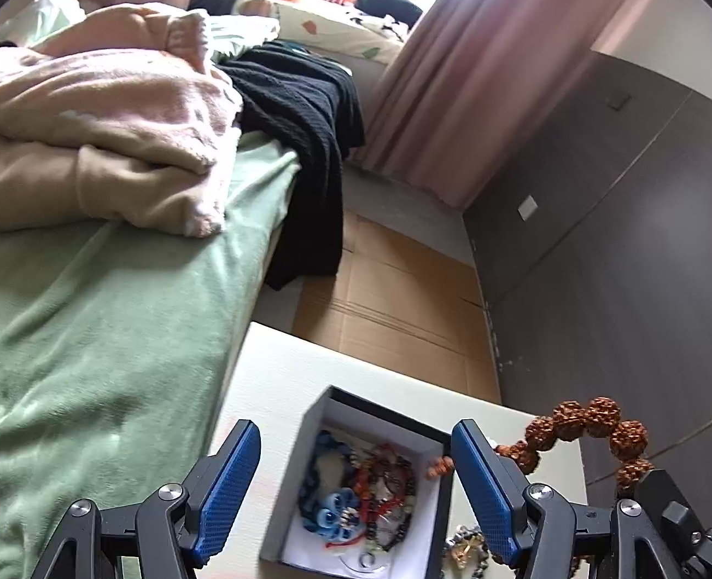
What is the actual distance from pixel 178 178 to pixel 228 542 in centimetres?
31.9

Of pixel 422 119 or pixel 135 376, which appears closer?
pixel 135 376

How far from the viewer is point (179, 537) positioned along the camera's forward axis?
5.4 cm

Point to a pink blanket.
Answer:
(78, 136)

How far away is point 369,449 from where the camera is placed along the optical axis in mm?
233

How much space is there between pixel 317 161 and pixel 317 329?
447 mm

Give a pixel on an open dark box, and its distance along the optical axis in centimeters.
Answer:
[291, 503], 15.7 centimeters

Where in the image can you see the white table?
[297, 371]

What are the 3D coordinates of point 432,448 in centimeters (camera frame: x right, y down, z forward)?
(5.9, 11.9, 23.1)

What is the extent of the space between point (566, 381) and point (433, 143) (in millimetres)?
1121

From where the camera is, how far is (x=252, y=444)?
0.100 m

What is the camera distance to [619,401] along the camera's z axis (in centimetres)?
58.0

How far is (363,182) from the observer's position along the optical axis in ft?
4.878

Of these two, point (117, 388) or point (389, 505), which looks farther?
point (389, 505)

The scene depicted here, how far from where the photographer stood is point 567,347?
80.6cm

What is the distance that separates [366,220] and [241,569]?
4.063ft

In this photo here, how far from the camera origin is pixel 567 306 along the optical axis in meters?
0.863

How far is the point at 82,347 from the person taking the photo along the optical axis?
0.636 ft

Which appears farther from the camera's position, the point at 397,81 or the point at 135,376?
the point at 397,81

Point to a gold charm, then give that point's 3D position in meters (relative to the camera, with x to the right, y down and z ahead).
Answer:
(464, 557), at (0.093, 0.221, 0.205)

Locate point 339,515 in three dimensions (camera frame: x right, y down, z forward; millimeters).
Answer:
(-11, 147, 185)

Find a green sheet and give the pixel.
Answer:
(51, 339)

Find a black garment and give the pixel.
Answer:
[308,136]
